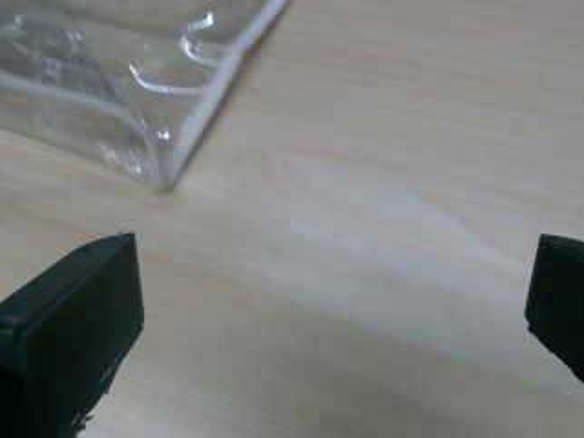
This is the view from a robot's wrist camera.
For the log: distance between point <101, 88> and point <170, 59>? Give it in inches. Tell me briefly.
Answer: Measured point to point, point <101, 88> and point <170, 59> are 1.8in apart.
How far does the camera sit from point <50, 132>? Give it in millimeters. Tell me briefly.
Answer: From the lens, point <50, 132> is about 231mm away.
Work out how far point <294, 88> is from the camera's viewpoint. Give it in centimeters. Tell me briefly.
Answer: Point <294, 88> sits 23.2cm from the camera.
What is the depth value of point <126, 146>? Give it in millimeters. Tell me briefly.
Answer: The depth of point <126, 146> is 220mm.
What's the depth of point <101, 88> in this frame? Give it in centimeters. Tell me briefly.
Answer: Point <101, 88> has a depth from the camera of 24.5cm.
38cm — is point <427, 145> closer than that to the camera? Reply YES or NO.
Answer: YES.
